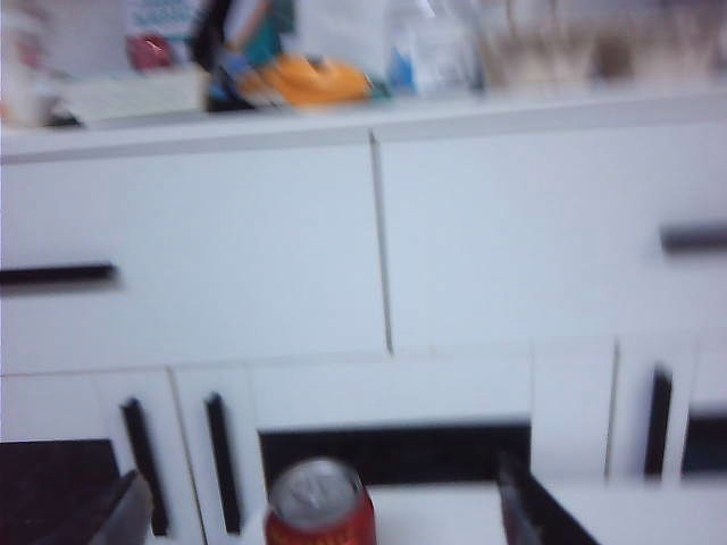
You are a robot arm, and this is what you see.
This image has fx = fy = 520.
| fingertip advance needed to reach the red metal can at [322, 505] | 12 cm |
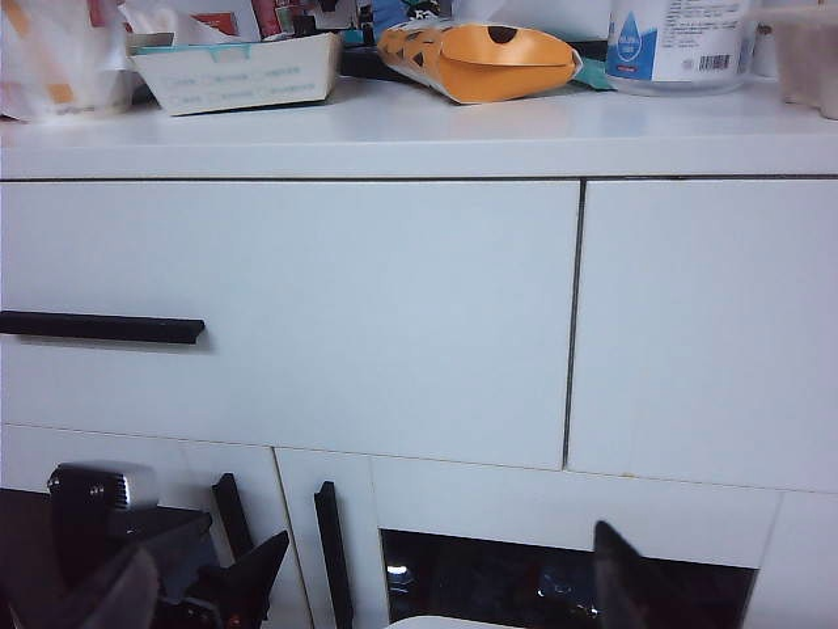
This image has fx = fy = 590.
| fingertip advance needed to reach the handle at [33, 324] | 25 cm |
